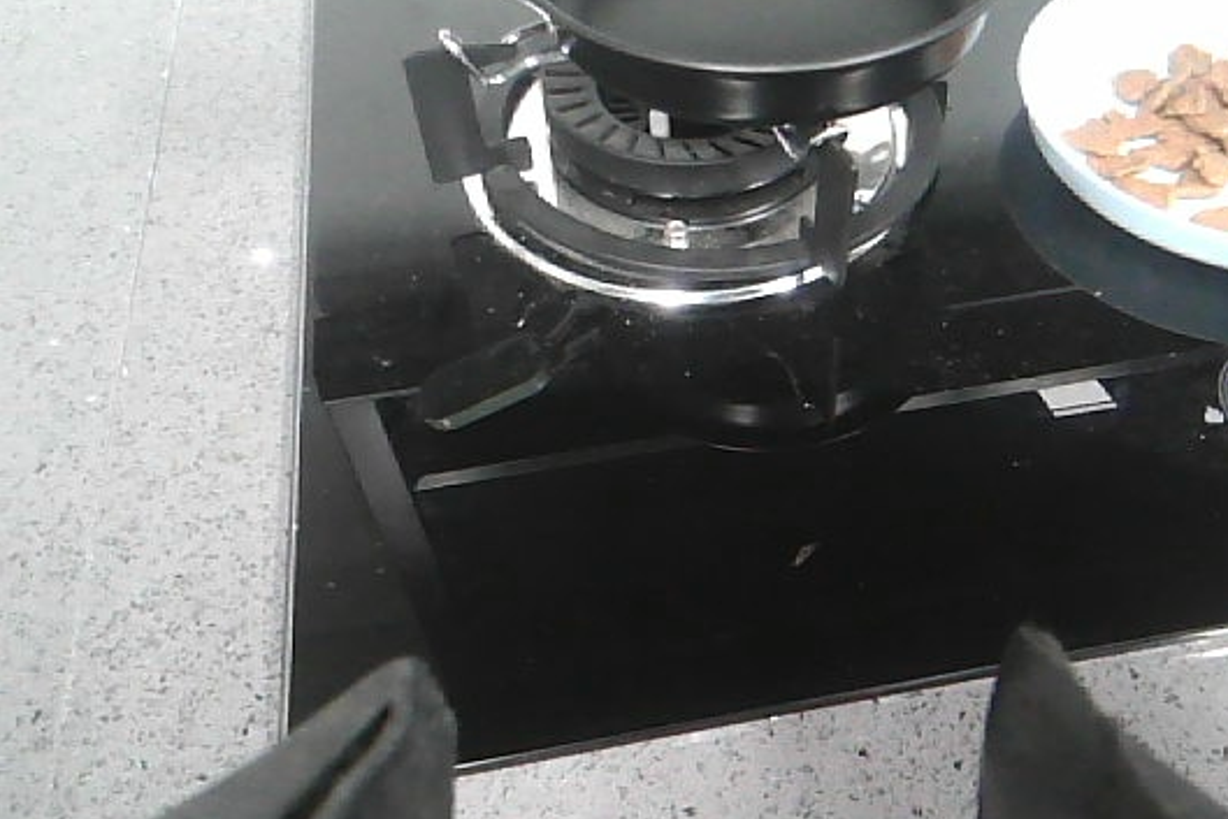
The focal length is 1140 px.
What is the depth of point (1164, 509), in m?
0.34
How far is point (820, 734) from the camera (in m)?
0.30
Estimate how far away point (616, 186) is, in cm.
39.7
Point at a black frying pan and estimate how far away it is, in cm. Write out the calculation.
Location: (811, 75)
Edge pixels: (572, 55), (962, 55)
Apparent size = 962 - 572 = 390 px
Real size ~ 12.0 cm
Distance from the camera = focal length * real size / apparent size = 1140 * 12.0 / 390 = 35.1 cm
